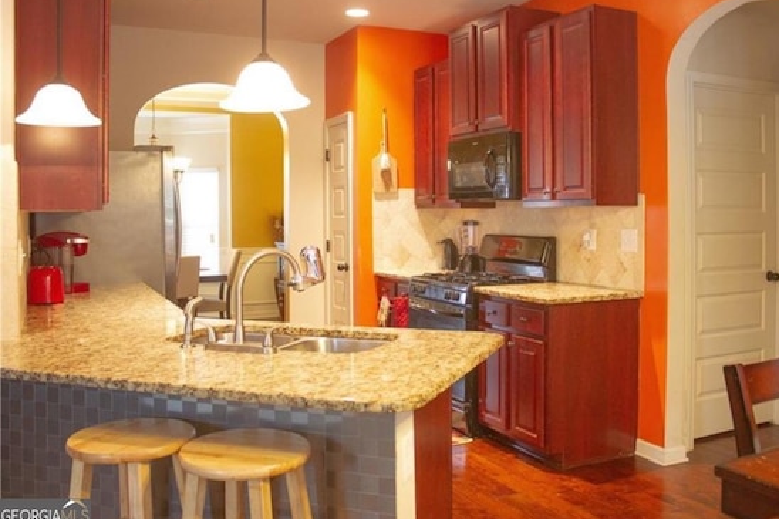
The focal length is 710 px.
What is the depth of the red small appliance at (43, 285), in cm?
352.7
